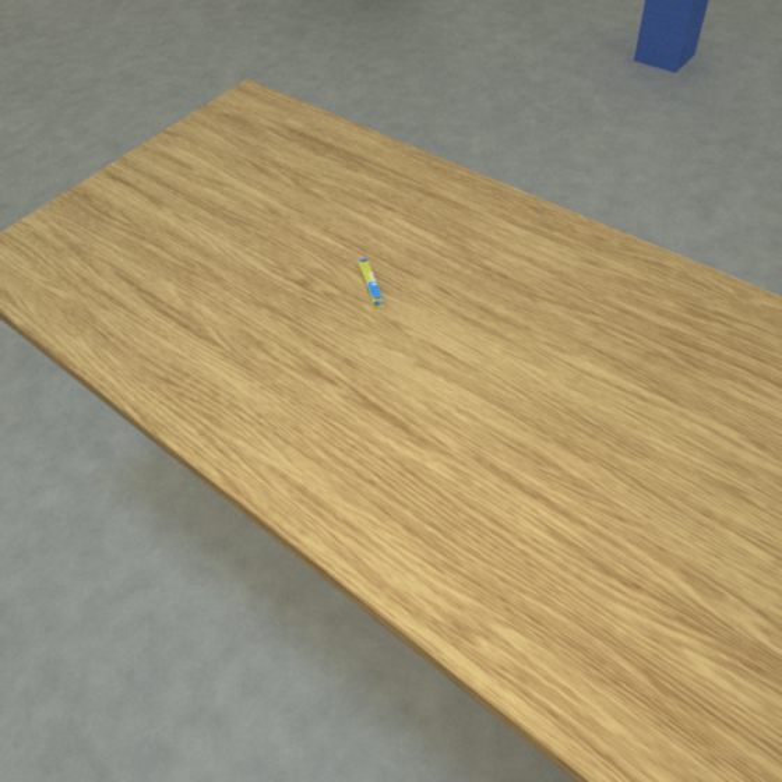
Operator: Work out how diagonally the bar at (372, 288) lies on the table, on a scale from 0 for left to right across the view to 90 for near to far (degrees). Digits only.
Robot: 74
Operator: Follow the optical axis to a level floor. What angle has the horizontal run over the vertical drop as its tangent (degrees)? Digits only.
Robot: 38
